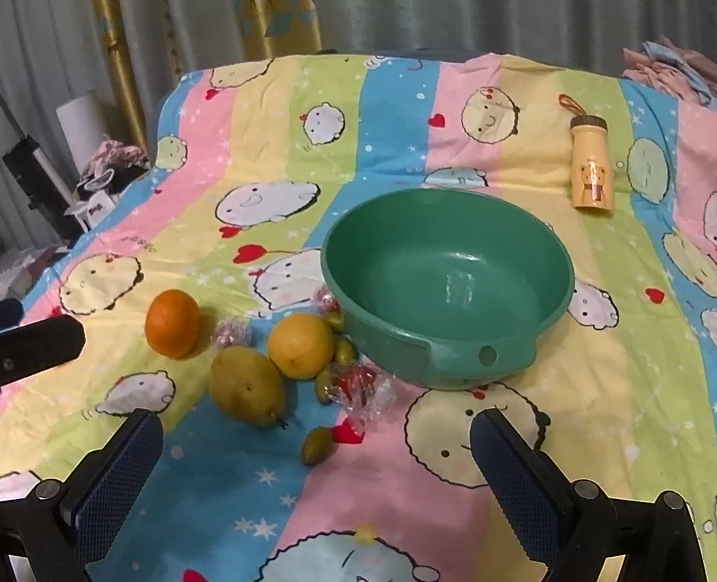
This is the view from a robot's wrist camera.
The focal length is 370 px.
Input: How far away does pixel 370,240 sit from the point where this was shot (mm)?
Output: Looks like 354 mm.
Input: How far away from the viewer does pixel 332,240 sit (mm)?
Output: That's 306 mm.
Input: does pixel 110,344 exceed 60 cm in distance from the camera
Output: no
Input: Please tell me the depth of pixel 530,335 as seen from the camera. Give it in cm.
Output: Looks like 20.8 cm.
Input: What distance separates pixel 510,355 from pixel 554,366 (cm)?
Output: Somewhere around 10.5 cm.
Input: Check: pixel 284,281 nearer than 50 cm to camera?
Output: yes
